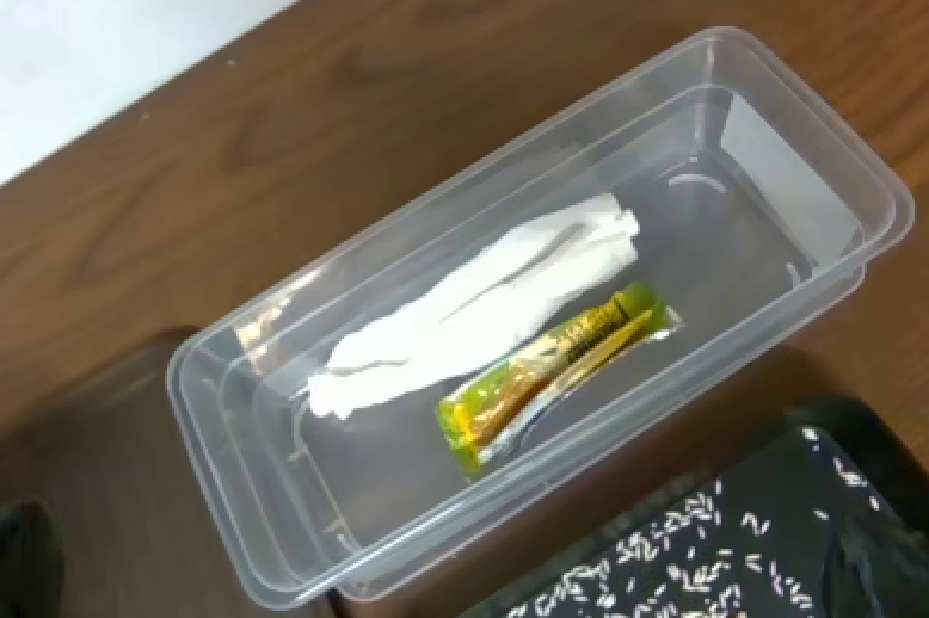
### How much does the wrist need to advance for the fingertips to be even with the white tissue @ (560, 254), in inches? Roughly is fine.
About 12 in

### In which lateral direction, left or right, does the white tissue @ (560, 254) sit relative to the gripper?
Right

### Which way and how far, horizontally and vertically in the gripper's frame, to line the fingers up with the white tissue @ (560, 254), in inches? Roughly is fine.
3 in to the right, then 3 in down

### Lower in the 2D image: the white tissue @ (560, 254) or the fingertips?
The fingertips

